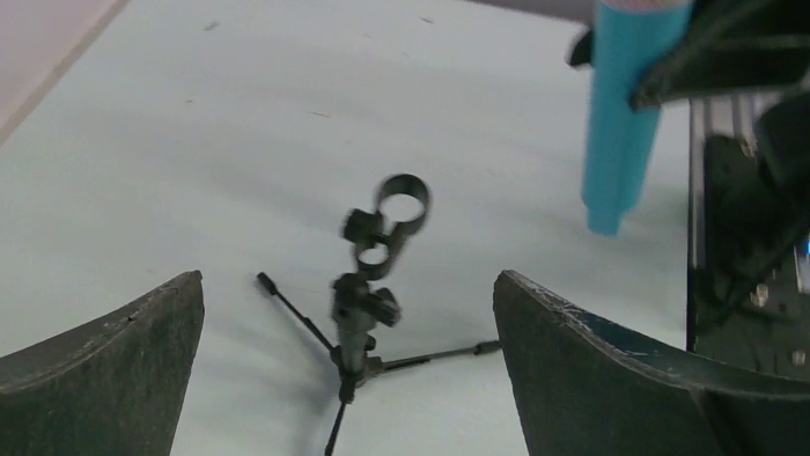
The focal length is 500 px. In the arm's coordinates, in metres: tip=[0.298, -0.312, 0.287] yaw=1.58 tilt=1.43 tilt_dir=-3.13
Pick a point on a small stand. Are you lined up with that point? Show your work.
Small stand: at (365, 306)
Where the gripper would land, going straight down: (362, 433)
Gap right in the picture: about 0.004 m
Gap up in the picture: about 0.029 m
Picture right, in the arm's axes = (cos(yaw), sin(yaw)) = (cos(1.58), sin(1.58)) = (-0.009, 1.000)
Picture up, in the arm's axes = (-sin(yaw), cos(yaw)) = (-1.000, -0.009)
Move = gap right * picture right + gap up * picture up = 0.004 * (-0.009, 1.000) + 0.029 * (-1.000, -0.009) = (-0.029, 0.004) m
New position = tip + move = (0.298, -0.312) + (-0.029, 0.004) = (0.269, -0.308) m
Distance to move = sqrt((-0.029)^2 + 0.004^2) = 0.029 m
Lined up (within 0.02 m)? 0.029 >= 0.02, so no
